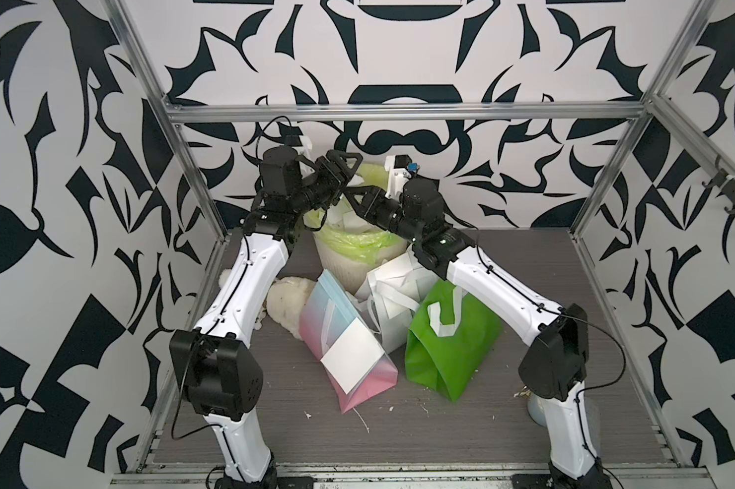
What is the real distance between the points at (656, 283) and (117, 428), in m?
1.283
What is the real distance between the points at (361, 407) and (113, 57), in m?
0.932
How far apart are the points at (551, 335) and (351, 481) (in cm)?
53.0
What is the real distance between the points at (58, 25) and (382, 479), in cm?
105.1
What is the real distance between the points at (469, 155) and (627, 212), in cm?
46.7
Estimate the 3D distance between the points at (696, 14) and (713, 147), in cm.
28.9
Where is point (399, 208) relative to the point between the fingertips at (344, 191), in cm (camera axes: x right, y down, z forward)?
10.8, 4.8, -7.6
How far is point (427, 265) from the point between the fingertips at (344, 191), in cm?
25.3
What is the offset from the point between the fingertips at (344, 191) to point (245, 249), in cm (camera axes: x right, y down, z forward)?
-12.8, 13.0, -20.8
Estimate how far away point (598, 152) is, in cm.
107.7
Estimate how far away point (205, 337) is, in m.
0.480
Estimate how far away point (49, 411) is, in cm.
62.1
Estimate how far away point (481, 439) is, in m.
0.832
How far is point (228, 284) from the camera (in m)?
0.529
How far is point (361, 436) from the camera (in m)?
0.842
